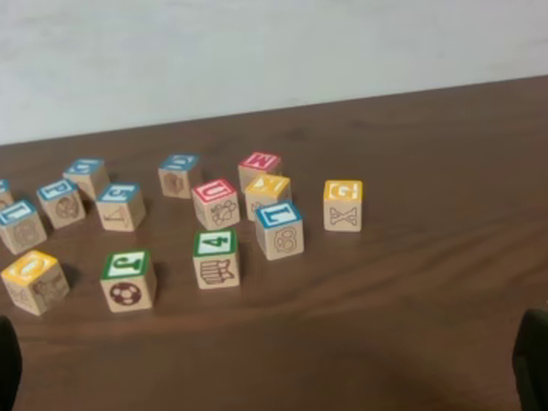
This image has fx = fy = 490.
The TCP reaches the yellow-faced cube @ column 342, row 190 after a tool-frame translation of 6.6 cm to the right, 9.8 cm down and 28.5 cm forward.
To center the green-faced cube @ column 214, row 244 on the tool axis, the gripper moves 3.3 cm to the left and 11.5 cm down.
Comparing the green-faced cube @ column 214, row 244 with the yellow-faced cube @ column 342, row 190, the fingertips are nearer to the green-faced cube.
